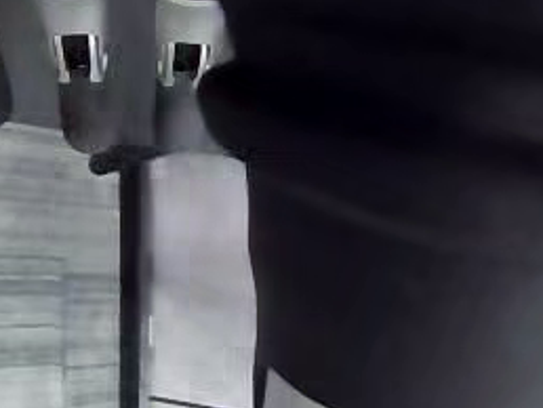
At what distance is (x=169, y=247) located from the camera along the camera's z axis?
0.734m

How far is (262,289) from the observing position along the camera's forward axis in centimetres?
8.1

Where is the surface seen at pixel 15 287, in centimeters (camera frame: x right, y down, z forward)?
(-26.6, 8.6, 63.2)

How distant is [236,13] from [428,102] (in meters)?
0.019

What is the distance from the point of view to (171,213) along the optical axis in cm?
73.6

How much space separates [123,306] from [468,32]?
2.283 ft

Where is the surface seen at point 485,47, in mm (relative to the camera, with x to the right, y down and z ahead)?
(17, -12, 53)

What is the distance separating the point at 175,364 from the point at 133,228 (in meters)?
0.166

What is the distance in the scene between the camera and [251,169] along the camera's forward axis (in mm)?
67

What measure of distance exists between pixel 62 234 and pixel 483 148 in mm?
664

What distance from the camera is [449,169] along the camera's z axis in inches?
2.08

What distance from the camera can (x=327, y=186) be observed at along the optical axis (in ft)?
0.184

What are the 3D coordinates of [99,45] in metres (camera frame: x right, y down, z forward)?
(-0.034, -0.032, 0.125)

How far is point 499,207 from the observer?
2.07 inches

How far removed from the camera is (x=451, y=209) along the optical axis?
0.053 metres

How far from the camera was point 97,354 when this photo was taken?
26.87 inches
